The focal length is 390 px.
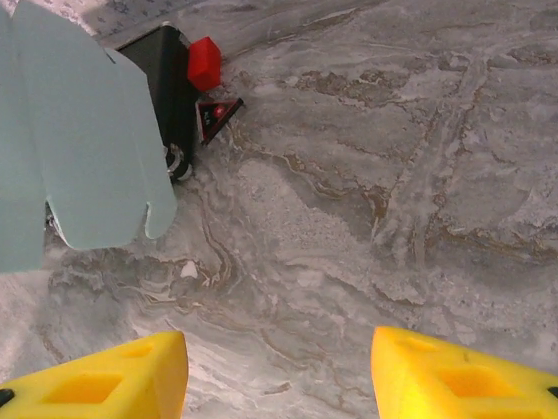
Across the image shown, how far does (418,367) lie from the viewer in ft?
0.23

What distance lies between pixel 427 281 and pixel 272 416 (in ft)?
0.53

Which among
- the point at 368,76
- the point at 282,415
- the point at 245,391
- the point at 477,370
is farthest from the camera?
the point at 368,76

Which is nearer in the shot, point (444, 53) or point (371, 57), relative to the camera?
point (444, 53)

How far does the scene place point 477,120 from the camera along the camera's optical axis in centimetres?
32.3

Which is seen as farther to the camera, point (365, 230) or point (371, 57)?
point (371, 57)

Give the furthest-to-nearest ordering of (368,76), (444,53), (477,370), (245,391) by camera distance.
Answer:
1. (368,76)
2. (444,53)
3. (245,391)
4. (477,370)

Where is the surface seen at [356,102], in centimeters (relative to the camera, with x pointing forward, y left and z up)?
(38.5, -7.7, 10.6)

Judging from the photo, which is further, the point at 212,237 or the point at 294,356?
the point at 212,237

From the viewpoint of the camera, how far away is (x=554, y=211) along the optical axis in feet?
0.90

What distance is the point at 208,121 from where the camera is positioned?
46.1 cm

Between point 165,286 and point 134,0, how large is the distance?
49.5cm

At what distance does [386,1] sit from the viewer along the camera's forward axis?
1.368 ft

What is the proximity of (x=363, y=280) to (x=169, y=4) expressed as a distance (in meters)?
0.56

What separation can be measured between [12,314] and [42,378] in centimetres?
54.2

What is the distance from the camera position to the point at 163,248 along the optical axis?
0.43m

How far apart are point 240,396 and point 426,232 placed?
203 mm

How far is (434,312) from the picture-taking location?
0.28 meters

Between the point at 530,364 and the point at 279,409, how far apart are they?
18.0 centimetres

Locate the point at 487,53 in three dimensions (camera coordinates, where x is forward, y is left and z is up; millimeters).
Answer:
(342, -185, 138)

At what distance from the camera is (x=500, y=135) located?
31.0 cm

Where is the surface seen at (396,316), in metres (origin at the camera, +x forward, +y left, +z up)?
(0.296, -0.088, -0.081)

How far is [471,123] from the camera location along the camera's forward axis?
0.32 meters
